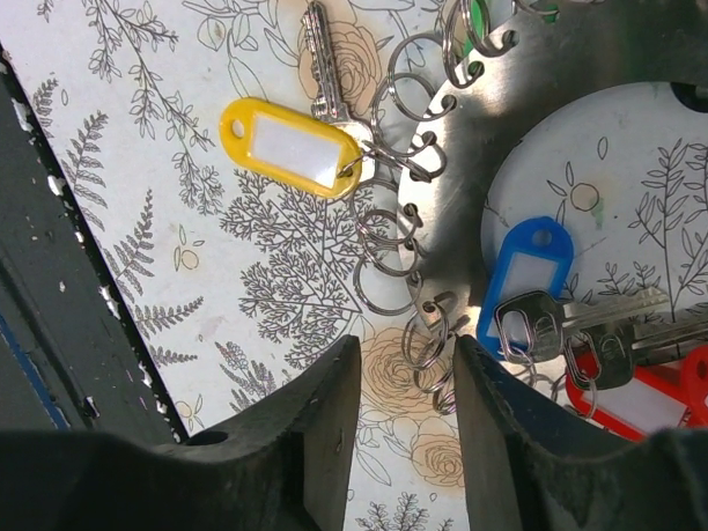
(1) If the blue-tagged key @ (535, 260) and the yellow tag @ (279, 144) traded places, would the blue-tagged key @ (535, 260) then be on the left or right of the yellow tag @ (279, 144) in the photo?
Solution: left
(2) Which side of the blue-tagged key @ (535, 260), right or left from the camera's view, can a gripper come in from sideways with no risk of bumping the yellow tag @ (279, 144)?
Solution: right
